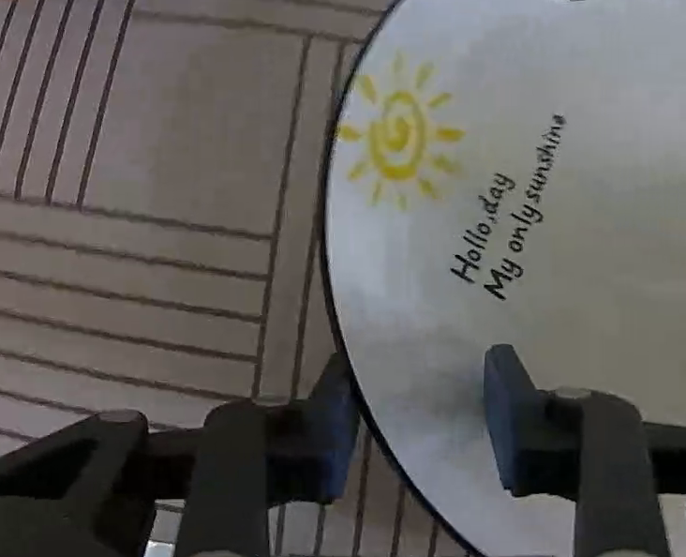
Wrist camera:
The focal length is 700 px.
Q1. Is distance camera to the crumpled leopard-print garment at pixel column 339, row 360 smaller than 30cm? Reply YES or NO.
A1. Crumpled leopard-print garment not found

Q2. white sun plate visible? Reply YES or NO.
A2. YES

